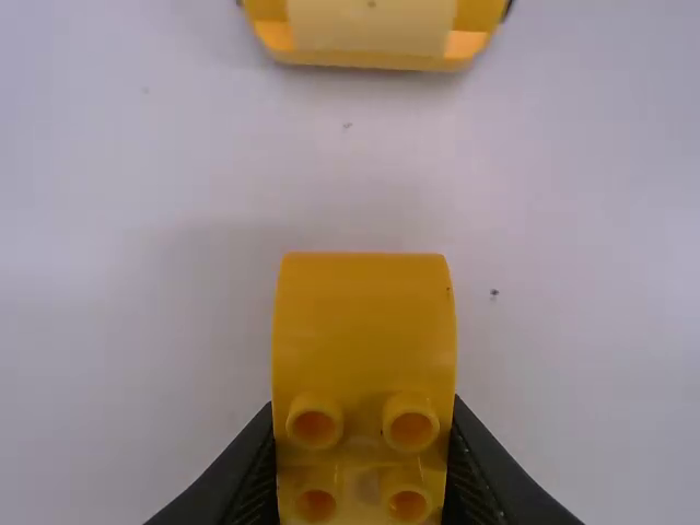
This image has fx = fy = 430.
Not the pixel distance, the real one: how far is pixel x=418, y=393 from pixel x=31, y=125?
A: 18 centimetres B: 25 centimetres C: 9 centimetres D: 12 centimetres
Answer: D
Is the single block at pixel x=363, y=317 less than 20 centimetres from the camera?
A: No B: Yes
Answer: B
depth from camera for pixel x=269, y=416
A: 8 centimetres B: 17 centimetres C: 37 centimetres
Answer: A
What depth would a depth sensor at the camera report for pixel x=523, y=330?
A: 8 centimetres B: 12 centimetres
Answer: B
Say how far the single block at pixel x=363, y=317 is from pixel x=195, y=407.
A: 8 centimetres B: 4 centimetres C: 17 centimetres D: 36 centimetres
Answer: A
